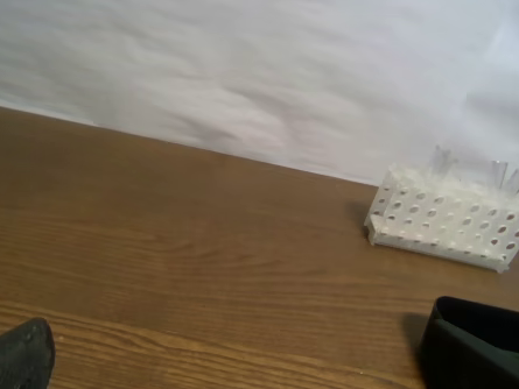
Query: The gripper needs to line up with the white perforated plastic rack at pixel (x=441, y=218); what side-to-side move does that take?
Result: 22.9 cm right
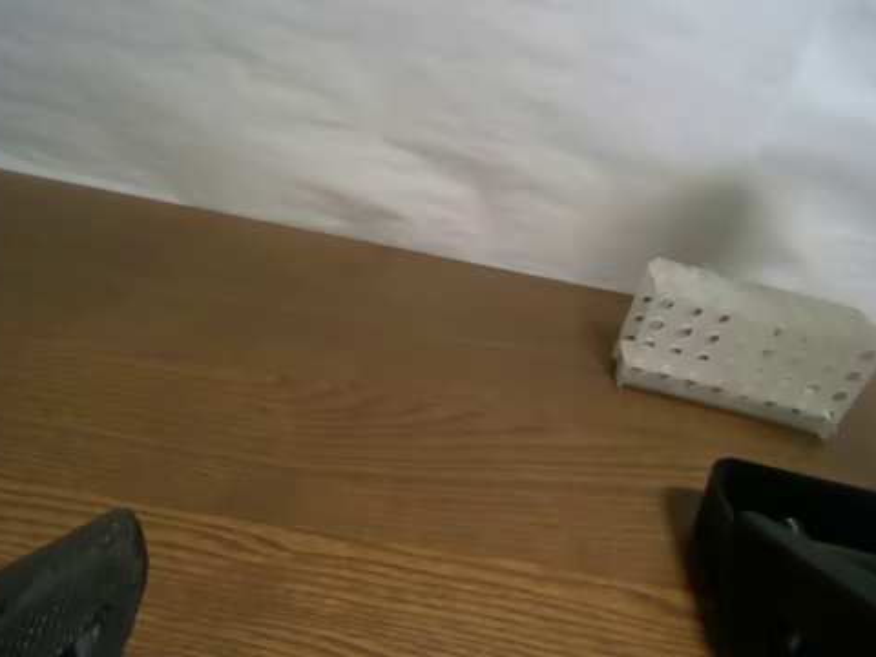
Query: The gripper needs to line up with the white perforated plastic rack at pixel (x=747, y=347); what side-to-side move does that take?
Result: 22.8 cm right
